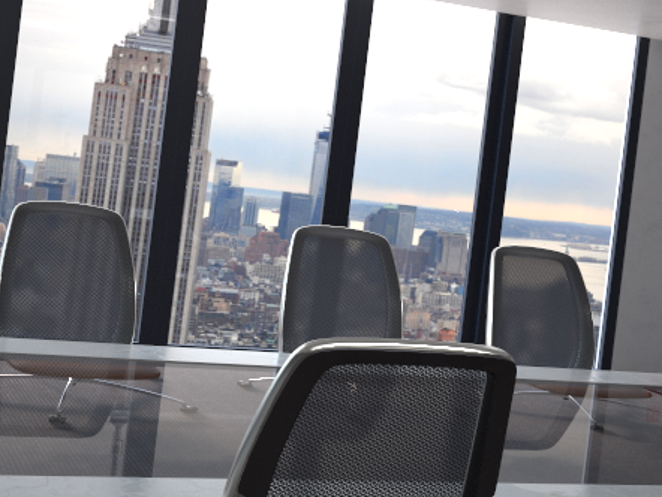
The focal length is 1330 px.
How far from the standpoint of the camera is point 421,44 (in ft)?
29.4

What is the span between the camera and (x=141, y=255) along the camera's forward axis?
835 cm

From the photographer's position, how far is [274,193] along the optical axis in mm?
8665

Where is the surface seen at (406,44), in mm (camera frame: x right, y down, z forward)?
(511, -1382, 8918)

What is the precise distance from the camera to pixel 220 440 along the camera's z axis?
311 cm

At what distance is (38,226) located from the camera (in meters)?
4.53

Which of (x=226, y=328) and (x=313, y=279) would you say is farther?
(x=226, y=328)

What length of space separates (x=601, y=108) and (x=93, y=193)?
12.2ft

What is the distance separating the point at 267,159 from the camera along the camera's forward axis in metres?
8.62

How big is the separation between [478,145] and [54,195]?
117 inches

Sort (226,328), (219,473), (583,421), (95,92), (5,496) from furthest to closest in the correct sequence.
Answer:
(226,328) > (95,92) > (583,421) > (219,473) > (5,496)

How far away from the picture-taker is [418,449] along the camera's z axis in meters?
2.26

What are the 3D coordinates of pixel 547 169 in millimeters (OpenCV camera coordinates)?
(1528, -558, 9391)

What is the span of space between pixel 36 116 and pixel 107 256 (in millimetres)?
3642

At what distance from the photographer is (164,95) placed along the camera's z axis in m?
8.30

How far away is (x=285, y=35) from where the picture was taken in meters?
8.57

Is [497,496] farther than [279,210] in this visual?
No

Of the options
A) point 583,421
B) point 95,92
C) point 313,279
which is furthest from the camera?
point 95,92

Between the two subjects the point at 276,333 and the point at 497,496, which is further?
the point at 276,333

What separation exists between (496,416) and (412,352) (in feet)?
0.86

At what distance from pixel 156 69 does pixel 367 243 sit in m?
3.53

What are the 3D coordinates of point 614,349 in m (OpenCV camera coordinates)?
(2.06, 0.73, 9.74)

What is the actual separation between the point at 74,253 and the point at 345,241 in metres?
1.09
